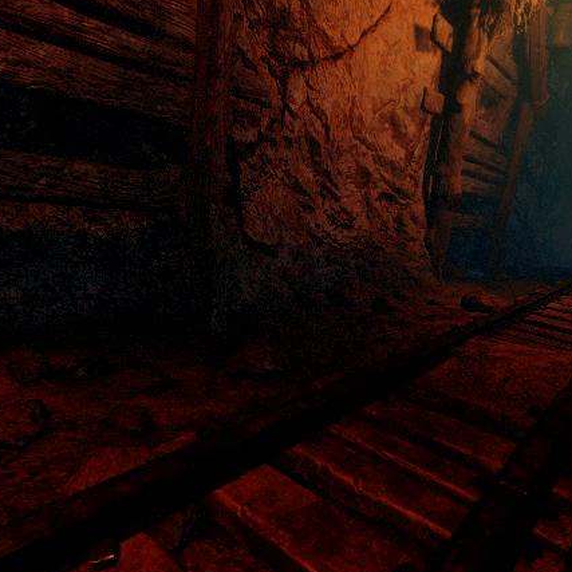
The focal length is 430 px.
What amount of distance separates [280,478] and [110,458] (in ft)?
1.58

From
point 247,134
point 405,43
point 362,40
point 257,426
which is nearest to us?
point 257,426

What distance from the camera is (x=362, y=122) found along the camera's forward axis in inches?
194

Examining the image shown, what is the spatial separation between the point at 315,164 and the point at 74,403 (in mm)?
3364

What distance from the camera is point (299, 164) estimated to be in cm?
435

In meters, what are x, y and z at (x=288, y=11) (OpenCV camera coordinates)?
(0.05, -2.23, 3.84)

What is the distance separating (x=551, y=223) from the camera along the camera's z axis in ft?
42.2

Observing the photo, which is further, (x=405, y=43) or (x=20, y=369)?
(x=405, y=43)

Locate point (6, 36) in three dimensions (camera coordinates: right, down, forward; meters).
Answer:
(-1.30, -1.15, 2.31)

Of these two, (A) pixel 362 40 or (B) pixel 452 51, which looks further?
(B) pixel 452 51

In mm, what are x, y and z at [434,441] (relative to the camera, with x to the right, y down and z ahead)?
(561, 584, 1508)

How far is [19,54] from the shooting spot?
2.35m

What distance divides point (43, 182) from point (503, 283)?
6.36 meters

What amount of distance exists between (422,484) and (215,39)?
2.69 metres

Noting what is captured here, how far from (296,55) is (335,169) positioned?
123cm

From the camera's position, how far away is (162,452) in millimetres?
1273

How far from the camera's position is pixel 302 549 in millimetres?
963

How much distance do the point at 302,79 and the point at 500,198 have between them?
500 cm

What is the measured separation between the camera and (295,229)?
14.4ft

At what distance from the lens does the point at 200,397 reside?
7.21ft

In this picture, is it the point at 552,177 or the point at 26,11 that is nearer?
the point at 26,11

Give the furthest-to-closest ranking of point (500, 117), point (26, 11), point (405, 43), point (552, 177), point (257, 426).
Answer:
point (552, 177) > point (500, 117) > point (405, 43) > point (26, 11) > point (257, 426)

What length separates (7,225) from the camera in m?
2.80
